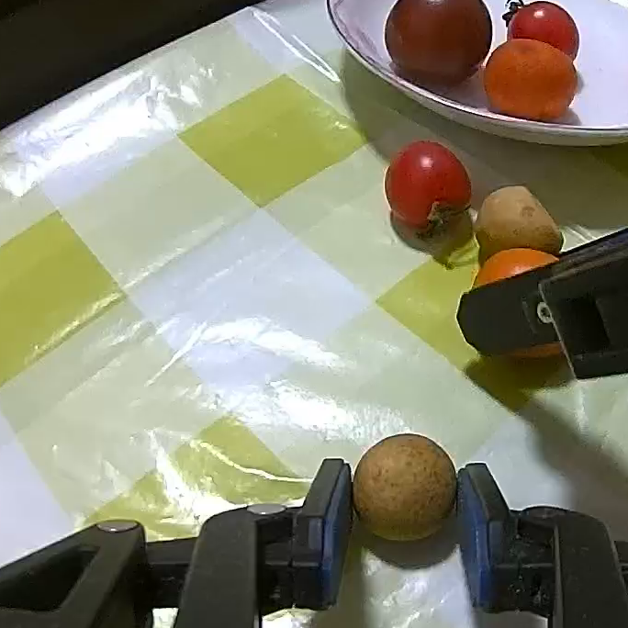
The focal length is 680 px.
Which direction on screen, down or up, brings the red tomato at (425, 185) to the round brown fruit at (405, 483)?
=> down
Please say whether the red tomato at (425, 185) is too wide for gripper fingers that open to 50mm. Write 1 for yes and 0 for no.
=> 0
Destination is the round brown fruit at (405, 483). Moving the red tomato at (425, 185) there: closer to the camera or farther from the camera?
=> closer
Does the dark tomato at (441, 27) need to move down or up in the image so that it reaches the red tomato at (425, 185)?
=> down
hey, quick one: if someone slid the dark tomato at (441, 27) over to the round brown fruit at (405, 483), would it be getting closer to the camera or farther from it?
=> closer
